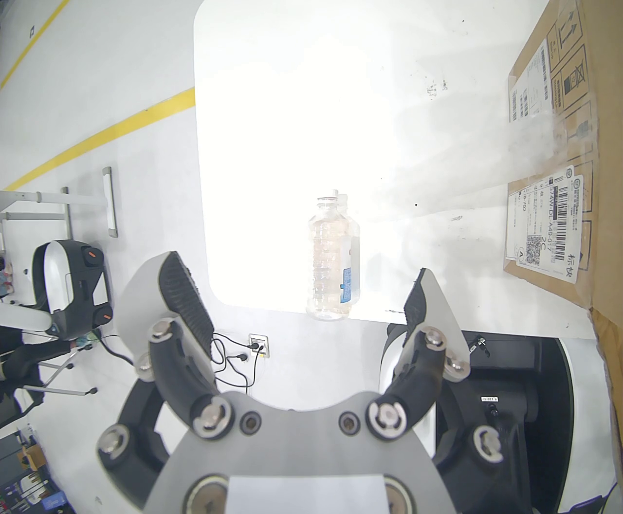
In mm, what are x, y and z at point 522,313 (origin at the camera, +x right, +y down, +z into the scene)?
(274, 68, 274)

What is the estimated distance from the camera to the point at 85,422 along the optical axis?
6.766ft

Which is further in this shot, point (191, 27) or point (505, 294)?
point (191, 27)

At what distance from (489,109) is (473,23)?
124mm

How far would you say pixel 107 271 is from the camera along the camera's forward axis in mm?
1536

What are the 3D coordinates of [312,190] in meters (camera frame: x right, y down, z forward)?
(0.016, -0.108, 0.364)

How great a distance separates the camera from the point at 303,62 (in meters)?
0.355

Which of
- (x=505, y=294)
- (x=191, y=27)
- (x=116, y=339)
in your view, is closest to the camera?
(x=505, y=294)

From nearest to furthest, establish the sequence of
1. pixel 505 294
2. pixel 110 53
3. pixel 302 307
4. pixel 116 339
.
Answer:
1. pixel 505 294
2. pixel 302 307
3. pixel 110 53
4. pixel 116 339

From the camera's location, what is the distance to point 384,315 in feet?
1.130

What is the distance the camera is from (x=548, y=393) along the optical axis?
1.767 feet

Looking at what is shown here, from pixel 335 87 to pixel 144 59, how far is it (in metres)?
1.619

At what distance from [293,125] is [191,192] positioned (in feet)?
3.335

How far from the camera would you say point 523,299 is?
27.3 centimetres

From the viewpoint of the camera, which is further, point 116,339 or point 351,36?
point 116,339

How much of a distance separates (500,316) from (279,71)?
488 millimetres

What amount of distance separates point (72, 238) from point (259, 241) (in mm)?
2112

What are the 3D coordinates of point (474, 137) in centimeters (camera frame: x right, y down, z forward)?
(21.5, -15.2, 27.7)

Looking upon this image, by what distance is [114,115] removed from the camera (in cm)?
138.1

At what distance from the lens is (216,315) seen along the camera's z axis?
1237 mm

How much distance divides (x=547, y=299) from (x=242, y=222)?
0.450m

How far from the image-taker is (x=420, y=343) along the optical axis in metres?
0.089
